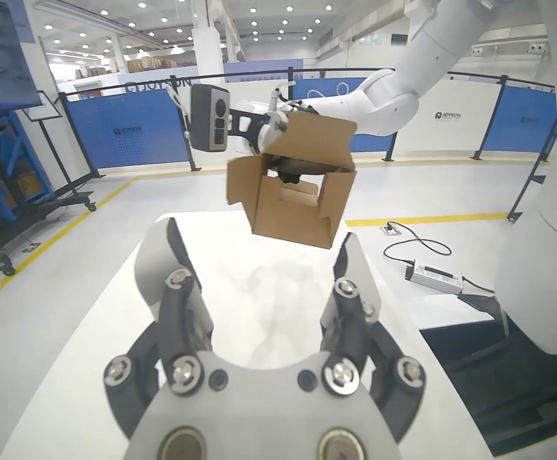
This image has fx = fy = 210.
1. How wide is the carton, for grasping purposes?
The width of the carton is 10.1cm.
